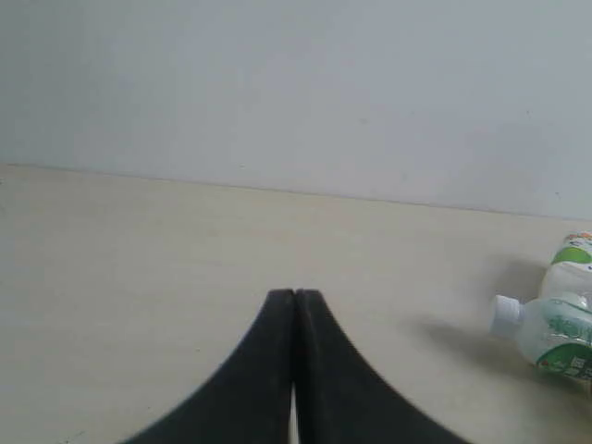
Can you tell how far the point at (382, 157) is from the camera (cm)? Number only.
70.9
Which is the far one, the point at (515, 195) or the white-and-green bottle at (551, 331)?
point at (515, 195)
